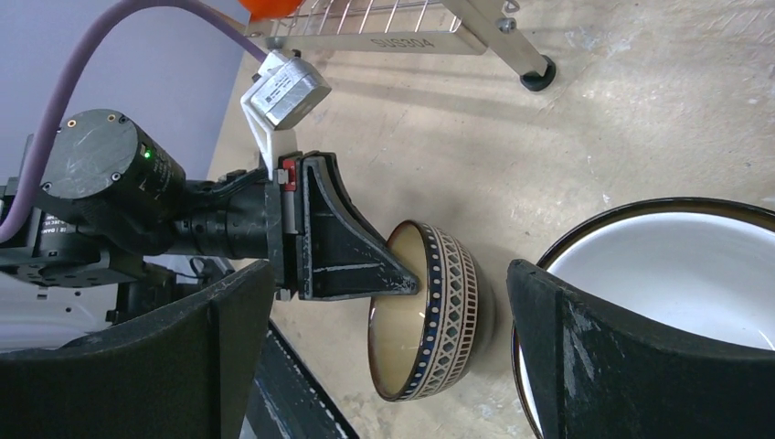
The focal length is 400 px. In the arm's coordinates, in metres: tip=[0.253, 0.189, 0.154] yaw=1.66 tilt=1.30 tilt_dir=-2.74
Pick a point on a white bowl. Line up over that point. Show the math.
White bowl: pixel (668, 256)
Where the gripper would land: (562, 292)
Gap right in the image ≈ 0.071 m
Gap up in the image ≈ 0.005 m
Image right, in the arm's axes = (cos(yaw), sin(yaw)) = (cos(1.66), sin(1.66)) = (-0.089, 0.996)
Image up, in the arm's axes = (-sin(yaw), cos(yaw)) = (-0.996, -0.089)
Move = gap right · image right + gap up · image up = 0.071 · (-0.089, 0.996) + 0.005 · (-0.996, -0.089) = (-0.011, 0.070) m
Target = tip + move = (0.253, 0.189) + (-0.011, 0.070) = (0.242, 0.259) m
Length of the move = √((-0.011)² + 0.070²) = 0.071 m
Lined up already (within 0.02 m)? 0.071 ≥ 0.02, so no
